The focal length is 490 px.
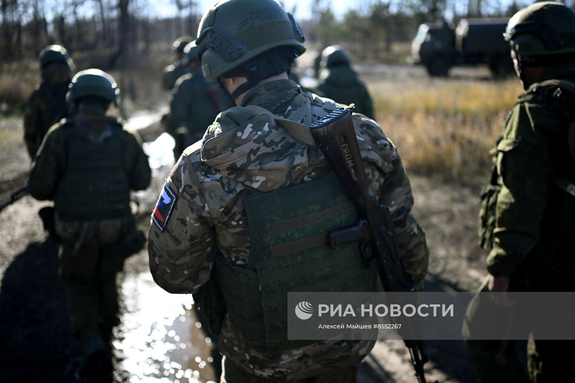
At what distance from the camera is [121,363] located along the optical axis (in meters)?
3.34

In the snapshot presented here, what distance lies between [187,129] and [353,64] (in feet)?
102

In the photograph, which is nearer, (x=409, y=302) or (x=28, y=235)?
(x=409, y=302)

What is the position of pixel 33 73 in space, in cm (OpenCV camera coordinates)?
(-750, -348, 1455)

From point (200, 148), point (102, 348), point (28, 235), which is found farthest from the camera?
point (28, 235)

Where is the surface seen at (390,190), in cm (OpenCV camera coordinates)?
(43, 0, 207)

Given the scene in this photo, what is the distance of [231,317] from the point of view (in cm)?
195

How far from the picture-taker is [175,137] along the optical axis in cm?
562

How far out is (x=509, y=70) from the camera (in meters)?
21.1

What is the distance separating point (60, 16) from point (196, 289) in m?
22.8

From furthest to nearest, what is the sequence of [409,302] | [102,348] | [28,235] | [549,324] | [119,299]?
[28,235] > [119,299] > [102,348] > [549,324] > [409,302]

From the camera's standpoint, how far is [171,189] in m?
1.81

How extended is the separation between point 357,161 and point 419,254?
24.1 inches

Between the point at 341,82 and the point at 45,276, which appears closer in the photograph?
the point at 45,276

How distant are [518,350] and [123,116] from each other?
1185 centimetres

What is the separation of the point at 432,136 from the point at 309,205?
597cm

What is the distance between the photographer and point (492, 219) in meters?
2.52

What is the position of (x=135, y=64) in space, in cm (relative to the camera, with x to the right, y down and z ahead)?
(-827, -691, 2688)

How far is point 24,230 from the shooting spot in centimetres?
534

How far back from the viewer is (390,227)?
1963 mm

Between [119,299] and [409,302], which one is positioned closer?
[409,302]

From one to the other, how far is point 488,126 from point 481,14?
38102 mm

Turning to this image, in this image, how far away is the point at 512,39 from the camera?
253 centimetres
